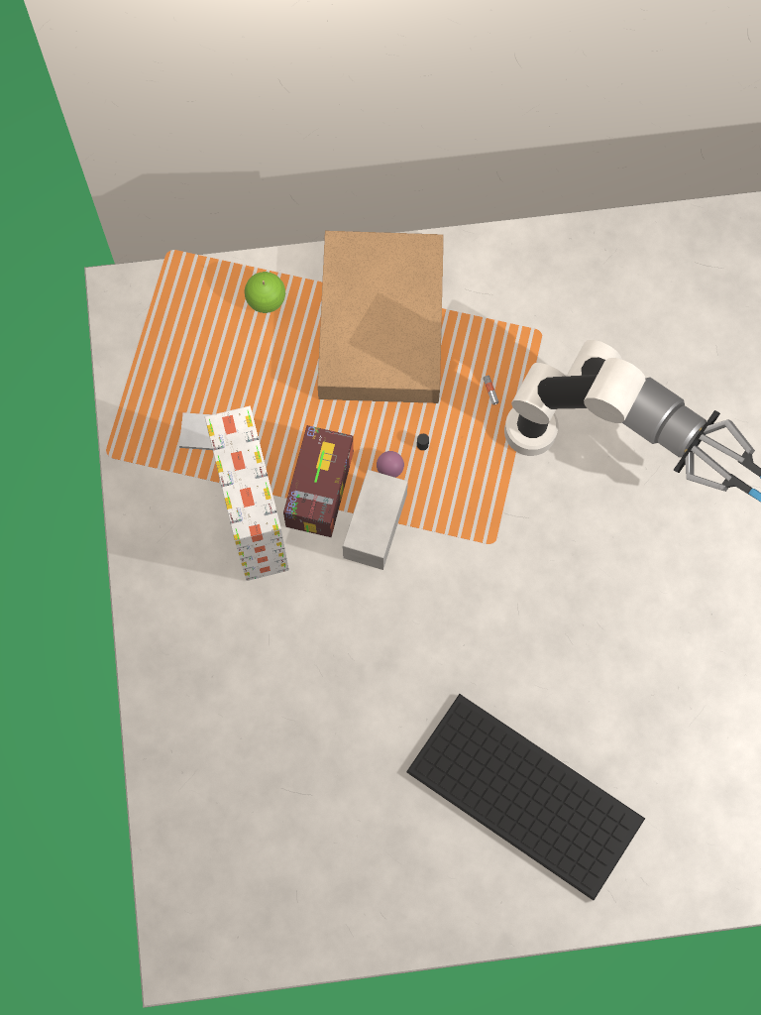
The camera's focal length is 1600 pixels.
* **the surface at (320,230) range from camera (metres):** 2.93
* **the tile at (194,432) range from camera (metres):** 2.32
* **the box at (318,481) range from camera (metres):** 2.23
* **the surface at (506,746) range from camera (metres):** 2.18
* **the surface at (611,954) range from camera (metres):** 2.92
